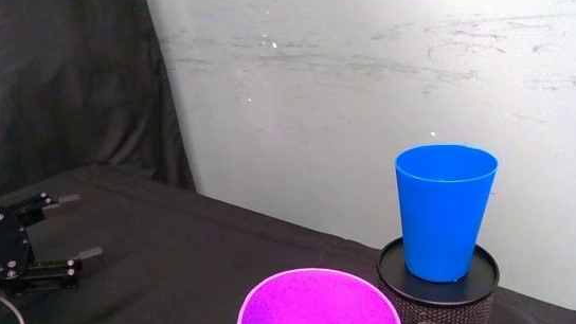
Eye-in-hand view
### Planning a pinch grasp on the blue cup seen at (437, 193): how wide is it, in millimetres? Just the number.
52

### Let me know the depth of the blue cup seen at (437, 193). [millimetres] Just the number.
251

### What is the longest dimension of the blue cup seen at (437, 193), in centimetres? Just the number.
9.7

